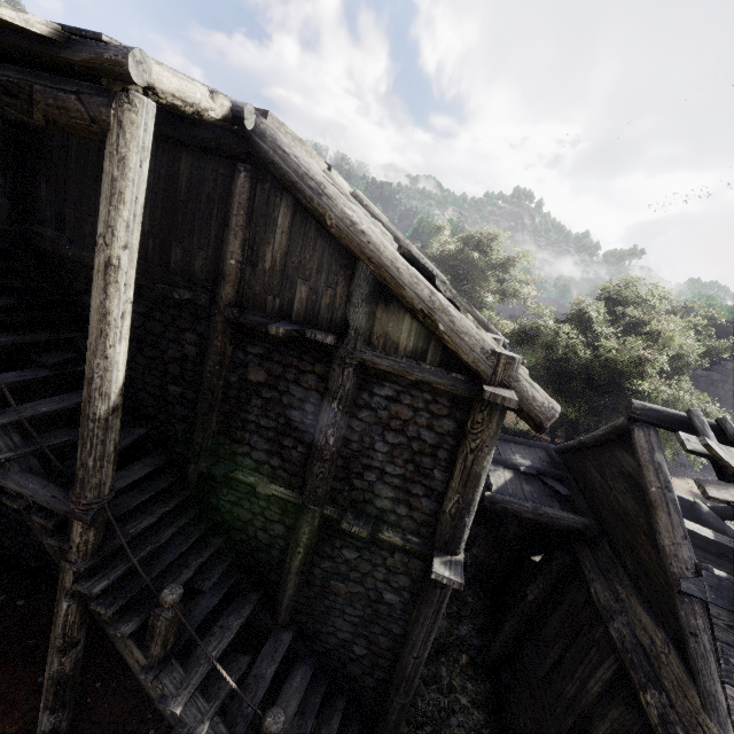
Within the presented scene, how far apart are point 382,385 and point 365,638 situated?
494 cm

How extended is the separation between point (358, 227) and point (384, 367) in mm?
2212

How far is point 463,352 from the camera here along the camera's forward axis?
557 cm

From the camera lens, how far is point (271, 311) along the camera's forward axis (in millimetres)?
6344

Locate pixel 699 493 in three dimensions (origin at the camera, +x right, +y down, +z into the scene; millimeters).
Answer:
(15903, 6070, 17578)

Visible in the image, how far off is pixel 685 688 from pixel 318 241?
26.0ft

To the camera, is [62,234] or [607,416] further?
[607,416]

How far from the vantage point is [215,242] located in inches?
250

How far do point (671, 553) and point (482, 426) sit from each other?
3463 mm

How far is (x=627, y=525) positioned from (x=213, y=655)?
7636 millimetres

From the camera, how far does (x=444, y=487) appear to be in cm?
611

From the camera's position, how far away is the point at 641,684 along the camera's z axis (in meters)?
5.11

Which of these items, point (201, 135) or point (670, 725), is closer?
point (670, 725)

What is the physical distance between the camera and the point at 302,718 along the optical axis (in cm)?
642

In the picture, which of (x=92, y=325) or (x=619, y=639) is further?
(x=619, y=639)

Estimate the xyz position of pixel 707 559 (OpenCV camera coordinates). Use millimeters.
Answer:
(8506, 4805, 9180)

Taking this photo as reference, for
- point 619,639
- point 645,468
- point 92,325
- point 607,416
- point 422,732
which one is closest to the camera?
point 92,325

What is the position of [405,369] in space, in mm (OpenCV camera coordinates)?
(613, 46, 5852)

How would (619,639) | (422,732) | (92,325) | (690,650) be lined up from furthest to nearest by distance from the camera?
(422,732)
(619,639)
(690,650)
(92,325)

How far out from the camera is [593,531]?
311 inches

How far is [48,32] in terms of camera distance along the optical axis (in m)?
3.56

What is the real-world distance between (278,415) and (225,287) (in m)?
2.42

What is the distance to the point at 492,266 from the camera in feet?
65.3
